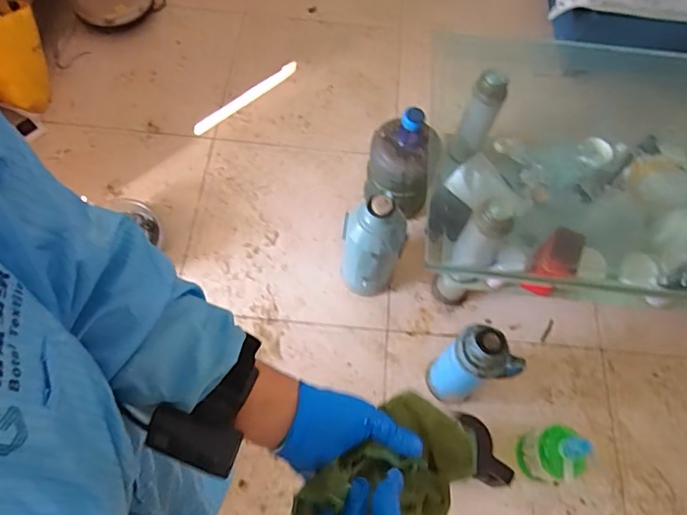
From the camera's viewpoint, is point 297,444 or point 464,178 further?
point 464,178

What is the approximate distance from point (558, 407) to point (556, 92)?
0.942 m

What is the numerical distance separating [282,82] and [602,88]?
3.586 ft

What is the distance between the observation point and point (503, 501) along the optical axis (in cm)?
129.1

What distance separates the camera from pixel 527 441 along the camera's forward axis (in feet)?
4.126

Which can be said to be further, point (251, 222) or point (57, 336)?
point (251, 222)

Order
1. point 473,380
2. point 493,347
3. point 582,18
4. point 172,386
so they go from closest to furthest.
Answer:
1. point 172,386
2. point 493,347
3. point 473,380
4. point 582,18

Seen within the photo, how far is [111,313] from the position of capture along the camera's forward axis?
0.352 metres

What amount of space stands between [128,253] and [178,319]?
0.205 feet

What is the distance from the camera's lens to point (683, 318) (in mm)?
1567

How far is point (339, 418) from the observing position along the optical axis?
0.445 metres

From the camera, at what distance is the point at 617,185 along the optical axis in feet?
4.687

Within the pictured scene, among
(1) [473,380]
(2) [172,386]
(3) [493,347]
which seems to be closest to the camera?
(2) [172,386]

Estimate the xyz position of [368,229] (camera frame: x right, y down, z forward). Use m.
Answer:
(0.062, -0.068, 1.222)

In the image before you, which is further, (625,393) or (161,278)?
(625,393)

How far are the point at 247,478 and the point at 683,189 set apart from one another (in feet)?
4.495

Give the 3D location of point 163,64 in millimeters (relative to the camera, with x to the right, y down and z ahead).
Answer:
(-687, -735, 1920)

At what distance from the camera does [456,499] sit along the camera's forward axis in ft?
4.183

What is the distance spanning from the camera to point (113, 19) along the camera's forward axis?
1.873 m

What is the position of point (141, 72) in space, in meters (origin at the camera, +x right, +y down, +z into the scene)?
(-0.767, -0.703, 1.915)

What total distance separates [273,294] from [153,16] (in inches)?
55.71

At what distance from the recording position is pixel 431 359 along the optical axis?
1400mm

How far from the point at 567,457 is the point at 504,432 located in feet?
0.817
